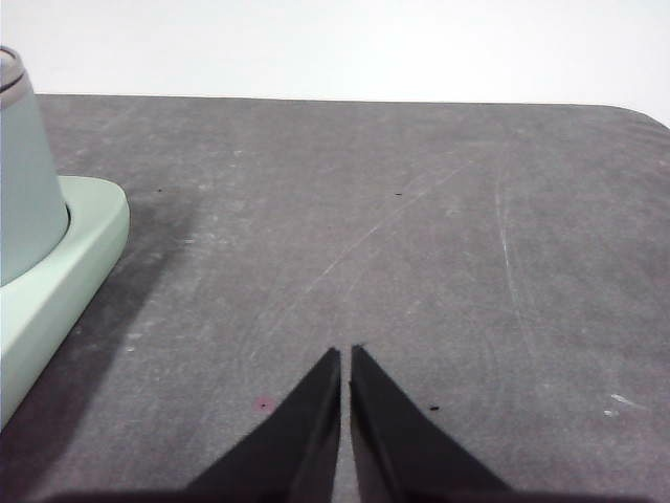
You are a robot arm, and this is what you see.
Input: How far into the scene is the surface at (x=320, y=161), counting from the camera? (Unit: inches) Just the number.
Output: 20.0
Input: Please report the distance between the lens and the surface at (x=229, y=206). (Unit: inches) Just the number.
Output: 16.6
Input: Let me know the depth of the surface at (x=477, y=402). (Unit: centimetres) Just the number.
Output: 25.6
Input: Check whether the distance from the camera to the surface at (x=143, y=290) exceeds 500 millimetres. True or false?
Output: false
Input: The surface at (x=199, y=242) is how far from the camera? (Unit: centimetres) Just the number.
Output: 37.4
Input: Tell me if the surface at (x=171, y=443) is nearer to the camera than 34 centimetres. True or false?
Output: true
